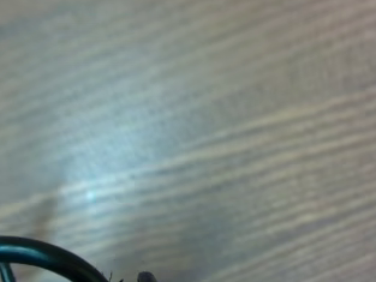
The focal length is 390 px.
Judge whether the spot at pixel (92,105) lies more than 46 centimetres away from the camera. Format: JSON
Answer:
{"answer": false}
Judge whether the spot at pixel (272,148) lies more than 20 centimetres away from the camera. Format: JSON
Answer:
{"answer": true}
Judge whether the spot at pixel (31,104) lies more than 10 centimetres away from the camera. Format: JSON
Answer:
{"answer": true}
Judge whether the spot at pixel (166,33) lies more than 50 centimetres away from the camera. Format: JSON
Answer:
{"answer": false}
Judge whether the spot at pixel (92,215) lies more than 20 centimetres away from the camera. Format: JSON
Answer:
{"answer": true}
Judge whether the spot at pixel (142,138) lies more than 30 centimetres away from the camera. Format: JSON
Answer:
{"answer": false}
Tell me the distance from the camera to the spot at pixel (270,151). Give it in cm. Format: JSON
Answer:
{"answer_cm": 26.3}
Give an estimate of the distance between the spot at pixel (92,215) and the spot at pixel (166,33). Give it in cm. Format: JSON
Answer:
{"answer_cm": 13.1}
